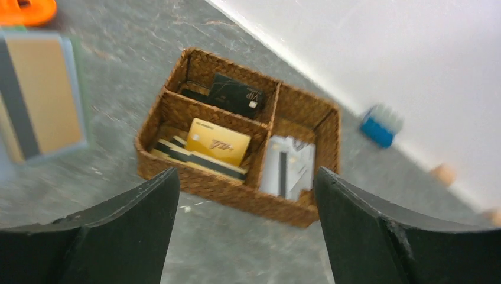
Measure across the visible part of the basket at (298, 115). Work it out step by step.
Actual size ≈ 20.5 cm
Edge pixels: (218, 202), (268, 76)
Size in pixels = sqrt((268 - 218)^2 + (202 - 76)^2) = 136 px
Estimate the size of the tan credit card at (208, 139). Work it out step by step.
Actual size ≈ 8.7 cm
Edge pixels: (188, 132), (245, 152)
Size in pixels = sqrt((245 - 188)^2 + (152 - 132)^2) = 60 px
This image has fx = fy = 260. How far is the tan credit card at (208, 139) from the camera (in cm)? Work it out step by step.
Distance from the camera = focal length * actual size / size in pixels = 260 * 8.7 / 60 = 37.7 cm
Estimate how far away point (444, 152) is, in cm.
50.1
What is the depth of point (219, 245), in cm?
33.1
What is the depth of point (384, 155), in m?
0.502
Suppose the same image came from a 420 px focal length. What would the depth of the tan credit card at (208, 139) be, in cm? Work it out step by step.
Distance from the camera = focal length * actual size / size in pixels = 420 * 8.7 / 60 = 60.9 cm
